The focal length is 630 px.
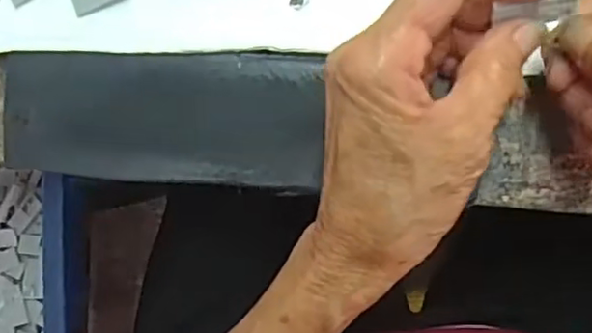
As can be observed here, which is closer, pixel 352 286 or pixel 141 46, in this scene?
pixel 352 286

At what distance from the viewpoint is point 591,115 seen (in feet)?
0.744

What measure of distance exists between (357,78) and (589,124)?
0.294 feet

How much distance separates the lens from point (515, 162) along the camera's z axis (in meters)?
0.278

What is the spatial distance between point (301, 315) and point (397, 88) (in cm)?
8.6

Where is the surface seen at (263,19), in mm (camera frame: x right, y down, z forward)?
(-15, -65, 279)

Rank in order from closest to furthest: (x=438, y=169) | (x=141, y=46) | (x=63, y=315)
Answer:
(x=438, y=169), (x=141, y=46), (x=63, y=315)

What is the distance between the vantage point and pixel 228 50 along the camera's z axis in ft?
0.894

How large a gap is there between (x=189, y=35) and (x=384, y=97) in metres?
0.114

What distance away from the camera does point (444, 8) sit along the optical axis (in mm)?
201

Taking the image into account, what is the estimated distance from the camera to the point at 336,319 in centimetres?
21.9

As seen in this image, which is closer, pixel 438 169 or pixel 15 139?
pixel 438 169

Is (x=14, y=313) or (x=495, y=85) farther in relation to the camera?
(x=14, y=313)

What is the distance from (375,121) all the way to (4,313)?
13.89 inches

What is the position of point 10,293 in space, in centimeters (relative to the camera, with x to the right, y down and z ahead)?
(-20.3, 9.1, 43.7)

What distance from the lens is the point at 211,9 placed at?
0.923ft

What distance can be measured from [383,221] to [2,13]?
0.687 feet

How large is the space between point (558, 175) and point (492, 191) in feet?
0.094

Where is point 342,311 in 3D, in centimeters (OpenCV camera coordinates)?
(1.6, 5.0, 21.8)

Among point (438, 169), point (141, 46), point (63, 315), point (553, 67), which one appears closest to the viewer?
point (438, 169)

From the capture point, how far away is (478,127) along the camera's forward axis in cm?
20.4

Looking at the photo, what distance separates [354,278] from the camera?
21.7cm

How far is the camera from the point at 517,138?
0.912 feet
